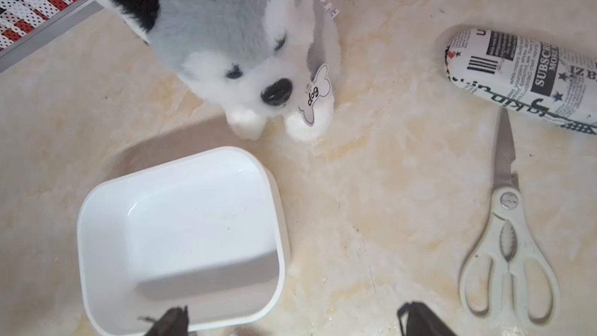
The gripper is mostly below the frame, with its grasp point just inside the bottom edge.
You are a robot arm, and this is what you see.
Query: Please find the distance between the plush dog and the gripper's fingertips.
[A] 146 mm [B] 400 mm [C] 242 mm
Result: [A]
